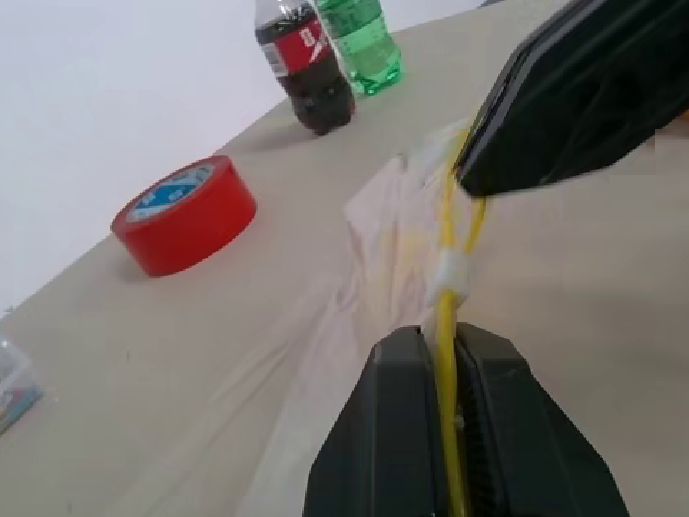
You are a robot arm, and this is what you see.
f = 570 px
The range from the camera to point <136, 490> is 25.2 centimetres.
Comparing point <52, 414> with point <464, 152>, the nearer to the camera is point <464, 152>.
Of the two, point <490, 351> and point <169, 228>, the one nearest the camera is point <490, 351>.
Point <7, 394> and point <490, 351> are 38.8 centimetres apart.
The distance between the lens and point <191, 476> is 24.3 centimetres.
